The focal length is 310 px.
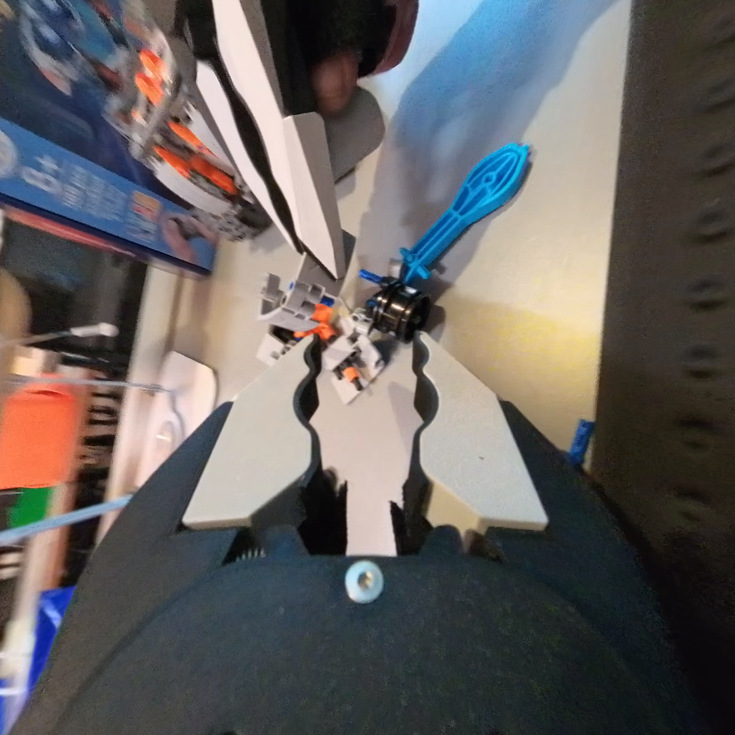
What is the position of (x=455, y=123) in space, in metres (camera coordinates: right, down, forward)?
(0.054, -0.148, 0.186)

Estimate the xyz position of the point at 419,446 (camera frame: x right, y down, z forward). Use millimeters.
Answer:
(13, 20, 77)

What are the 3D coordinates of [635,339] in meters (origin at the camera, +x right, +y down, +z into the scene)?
(0.094, -0.010, 0.108)

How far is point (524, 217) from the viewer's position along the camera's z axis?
154mm

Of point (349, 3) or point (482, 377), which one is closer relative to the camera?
point (349, 3)

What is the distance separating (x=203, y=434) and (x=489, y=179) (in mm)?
176

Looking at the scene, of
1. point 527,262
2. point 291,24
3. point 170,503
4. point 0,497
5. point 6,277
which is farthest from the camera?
point 0,497

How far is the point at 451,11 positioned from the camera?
0.198 meters

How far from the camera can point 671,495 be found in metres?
0.096

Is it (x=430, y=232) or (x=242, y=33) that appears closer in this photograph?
(x=242, y=33)

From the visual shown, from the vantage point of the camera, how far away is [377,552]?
0.184 meters

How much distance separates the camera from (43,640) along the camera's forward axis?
0.289 metres

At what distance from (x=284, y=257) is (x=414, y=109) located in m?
0.153

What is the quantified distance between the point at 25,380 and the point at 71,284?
1216 millimetres

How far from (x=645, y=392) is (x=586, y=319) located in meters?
0.041

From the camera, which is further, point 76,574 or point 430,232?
point 76,574

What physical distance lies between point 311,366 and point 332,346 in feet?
0.327

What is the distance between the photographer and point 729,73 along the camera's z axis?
9.8 centimetres

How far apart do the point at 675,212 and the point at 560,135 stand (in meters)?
0.075

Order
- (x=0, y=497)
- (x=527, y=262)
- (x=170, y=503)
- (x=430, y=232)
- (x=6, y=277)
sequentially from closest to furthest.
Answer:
(x=170, y=503)
(x=527, y=262)
(x=430, y=232)
(x=6, y=277)
(x=0, y=497)

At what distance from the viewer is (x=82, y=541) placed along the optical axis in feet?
4.628

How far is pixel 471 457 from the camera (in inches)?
2.94

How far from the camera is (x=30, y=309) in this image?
107.1 centimetres
